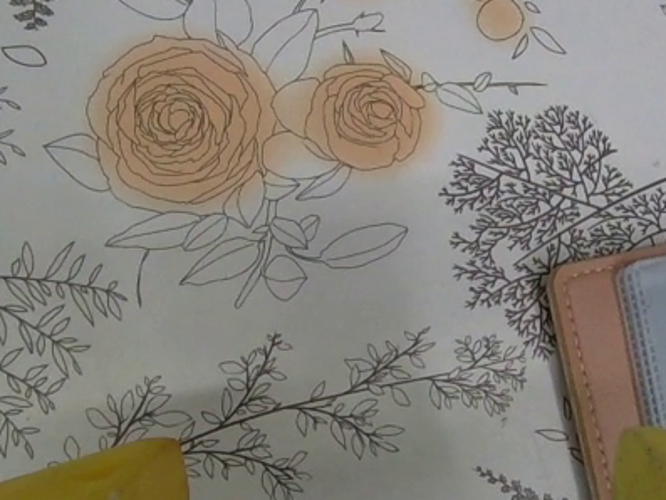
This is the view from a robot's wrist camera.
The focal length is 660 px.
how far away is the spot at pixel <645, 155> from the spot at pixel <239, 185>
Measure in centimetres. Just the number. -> 10.0
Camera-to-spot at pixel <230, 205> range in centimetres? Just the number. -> 14.6
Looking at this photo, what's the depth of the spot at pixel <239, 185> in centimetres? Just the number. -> 14.6
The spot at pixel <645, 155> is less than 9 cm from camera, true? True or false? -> false
